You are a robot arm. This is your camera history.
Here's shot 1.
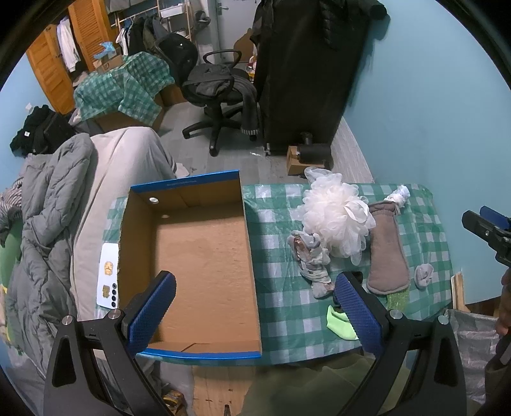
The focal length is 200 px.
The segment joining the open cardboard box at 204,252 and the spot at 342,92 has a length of 106 centimetres.
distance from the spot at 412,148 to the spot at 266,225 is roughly 89 centimetres
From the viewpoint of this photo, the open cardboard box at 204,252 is 38 centimetres away.
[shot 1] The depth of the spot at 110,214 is 41 centimetres.
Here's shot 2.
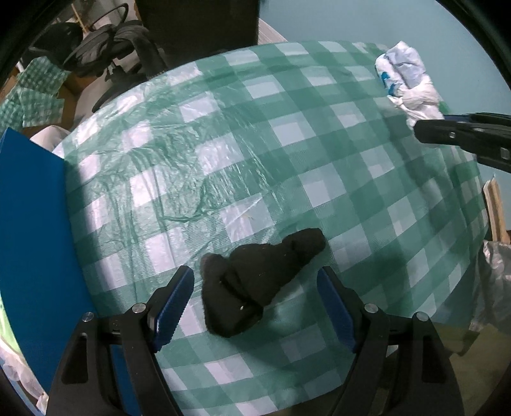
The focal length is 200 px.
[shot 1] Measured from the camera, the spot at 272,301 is 34 centimetres away.
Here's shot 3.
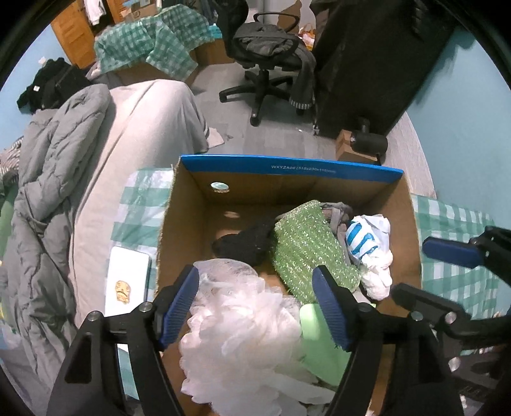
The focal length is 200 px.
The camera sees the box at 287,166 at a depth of 16 centimetres.
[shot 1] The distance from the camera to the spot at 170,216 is 41 centimetres.
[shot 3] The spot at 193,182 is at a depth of 19 centimetres.
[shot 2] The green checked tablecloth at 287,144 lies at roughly 16 centimetres from the camera.
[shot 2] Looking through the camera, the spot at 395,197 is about 15 centimetres away.
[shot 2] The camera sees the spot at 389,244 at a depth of 15 centimetres.
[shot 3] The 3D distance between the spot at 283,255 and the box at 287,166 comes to 9 centimetres.
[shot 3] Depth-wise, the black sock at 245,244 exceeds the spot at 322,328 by 6 centimetres.
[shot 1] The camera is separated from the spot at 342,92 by 84 centimetres.
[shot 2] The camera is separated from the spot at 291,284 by 14 centimetres.
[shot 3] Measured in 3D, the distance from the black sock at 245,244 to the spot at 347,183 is 12 centimetres.
